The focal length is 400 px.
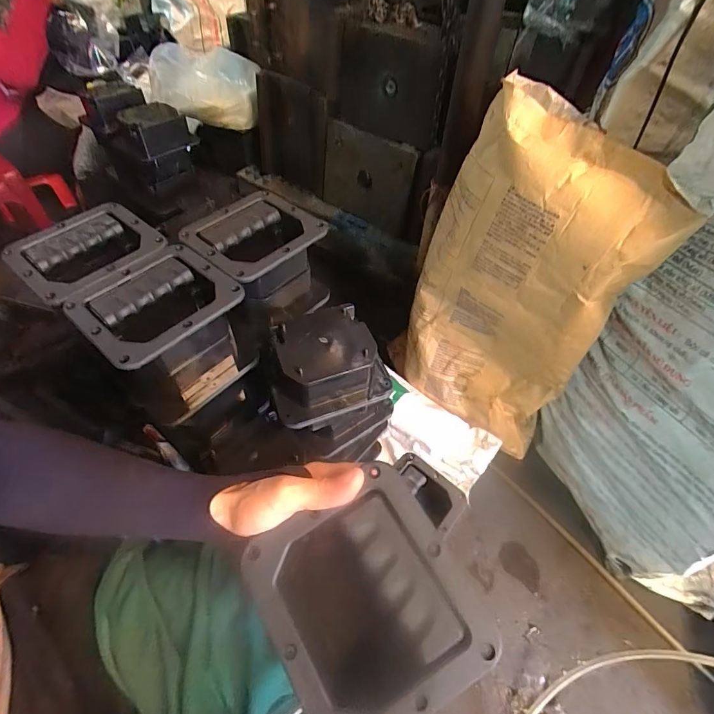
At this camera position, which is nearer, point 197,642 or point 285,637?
point 285,637

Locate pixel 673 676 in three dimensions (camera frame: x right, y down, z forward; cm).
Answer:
(51.7, 52.2, 66.9)

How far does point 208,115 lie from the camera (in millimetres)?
1395

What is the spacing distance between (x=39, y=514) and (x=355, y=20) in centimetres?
132.5

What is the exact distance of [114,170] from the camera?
101.1 centimetres

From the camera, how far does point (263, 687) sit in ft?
1.013

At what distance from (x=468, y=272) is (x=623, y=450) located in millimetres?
421

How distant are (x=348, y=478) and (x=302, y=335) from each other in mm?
260

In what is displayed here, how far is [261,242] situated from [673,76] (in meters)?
0.688

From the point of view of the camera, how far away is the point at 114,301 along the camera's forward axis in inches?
16.76

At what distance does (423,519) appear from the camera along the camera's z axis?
0.959ft

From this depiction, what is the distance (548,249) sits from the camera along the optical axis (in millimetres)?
597

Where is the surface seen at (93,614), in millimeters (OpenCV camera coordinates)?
(-234, 228, 352)

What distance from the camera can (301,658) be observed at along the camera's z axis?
0.871ft

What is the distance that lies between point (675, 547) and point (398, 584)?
25.29 inches

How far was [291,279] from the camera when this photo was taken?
0.559m

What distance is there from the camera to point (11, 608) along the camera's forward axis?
35.8 cm

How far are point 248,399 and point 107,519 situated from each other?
1.002 ft

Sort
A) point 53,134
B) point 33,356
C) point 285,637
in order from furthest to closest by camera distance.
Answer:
point 53,134 > point 33,356 > point 285,637

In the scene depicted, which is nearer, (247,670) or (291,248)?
(247,670)

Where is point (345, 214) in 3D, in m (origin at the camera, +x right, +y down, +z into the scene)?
(-0.040, -0.495, 1.371)

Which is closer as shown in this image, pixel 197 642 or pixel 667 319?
pixel 197 642

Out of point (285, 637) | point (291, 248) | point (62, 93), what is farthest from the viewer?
point (62, 93)
